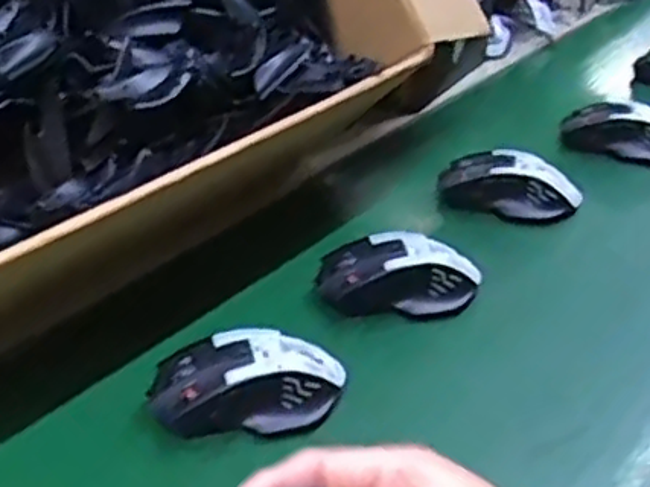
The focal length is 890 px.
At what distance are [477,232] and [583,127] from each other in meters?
0.170

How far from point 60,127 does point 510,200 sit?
368 millimetres

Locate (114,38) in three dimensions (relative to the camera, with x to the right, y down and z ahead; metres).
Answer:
(-0.164, -0.160, 0.691)

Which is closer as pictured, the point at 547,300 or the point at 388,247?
the point at 388,247

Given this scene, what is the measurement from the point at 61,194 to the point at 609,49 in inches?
32.27

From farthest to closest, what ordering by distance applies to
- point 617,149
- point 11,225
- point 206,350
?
point 617,149
point 11,225
point 206,350

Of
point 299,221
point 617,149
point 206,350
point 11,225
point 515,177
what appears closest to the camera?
point 206,350

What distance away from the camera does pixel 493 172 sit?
74.7 cm

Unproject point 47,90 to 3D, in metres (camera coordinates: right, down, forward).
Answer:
(-0.203, -0.112, 0.648)

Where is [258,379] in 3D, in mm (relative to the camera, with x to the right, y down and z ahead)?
(-39, 80, 523)

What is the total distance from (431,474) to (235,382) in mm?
188

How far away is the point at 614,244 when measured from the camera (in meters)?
0.753

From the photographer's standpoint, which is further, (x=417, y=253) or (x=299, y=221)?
(x=299, y=221)

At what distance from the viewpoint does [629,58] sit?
119.0 centimetres

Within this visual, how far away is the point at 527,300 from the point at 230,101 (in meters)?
0.310

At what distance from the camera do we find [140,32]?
27.48 inches

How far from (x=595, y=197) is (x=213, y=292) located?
15.94 inches

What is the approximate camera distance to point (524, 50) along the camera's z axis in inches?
43.77

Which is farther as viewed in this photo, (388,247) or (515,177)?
(515,177)

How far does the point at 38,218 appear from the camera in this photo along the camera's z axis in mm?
623

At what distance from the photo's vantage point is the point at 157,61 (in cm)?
69.4

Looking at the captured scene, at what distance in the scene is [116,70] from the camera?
25.63 inches

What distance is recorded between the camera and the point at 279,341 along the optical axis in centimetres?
55.8
